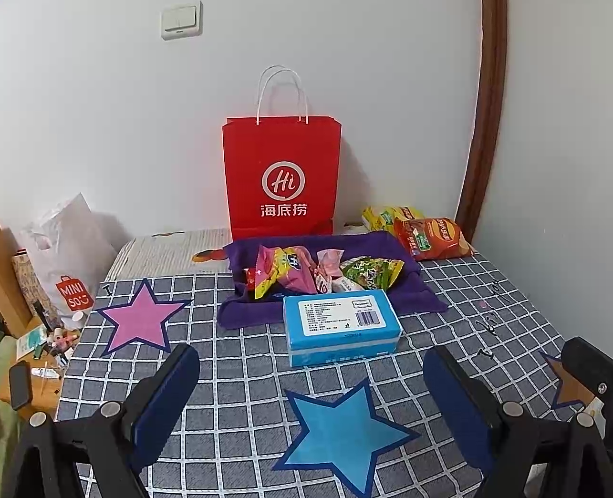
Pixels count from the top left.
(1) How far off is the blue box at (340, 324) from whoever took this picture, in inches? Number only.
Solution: 14.8
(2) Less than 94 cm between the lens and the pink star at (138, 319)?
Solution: Yep
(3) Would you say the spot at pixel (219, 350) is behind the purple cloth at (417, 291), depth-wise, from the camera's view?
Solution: Nope
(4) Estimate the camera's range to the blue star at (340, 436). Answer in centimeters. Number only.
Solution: 28.7
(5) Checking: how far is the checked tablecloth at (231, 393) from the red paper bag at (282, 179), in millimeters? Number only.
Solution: 397
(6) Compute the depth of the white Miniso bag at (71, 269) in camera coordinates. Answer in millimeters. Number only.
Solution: 504
